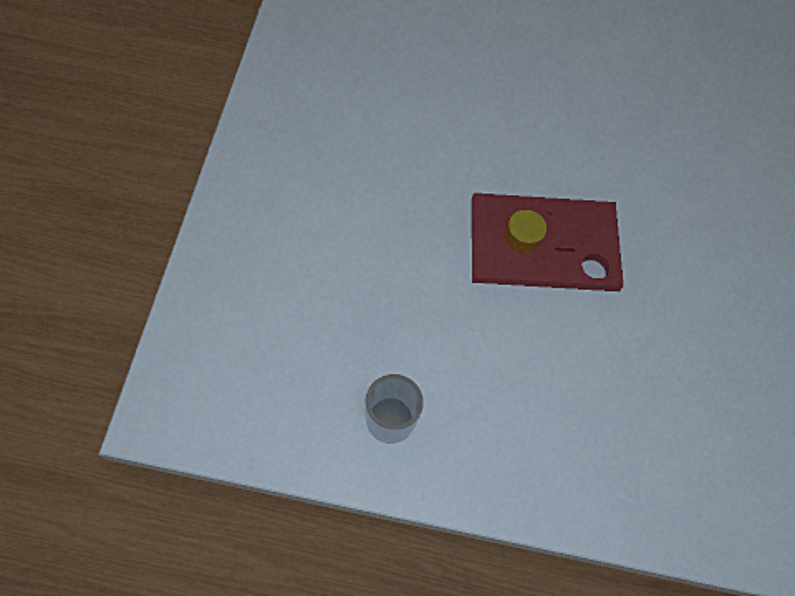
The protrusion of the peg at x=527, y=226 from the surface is 27 mm.
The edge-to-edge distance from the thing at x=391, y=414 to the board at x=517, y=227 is 169 mm.
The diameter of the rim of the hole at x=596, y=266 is 34 mm.
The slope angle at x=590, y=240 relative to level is 0°.
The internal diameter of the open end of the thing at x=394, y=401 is 50 mm.
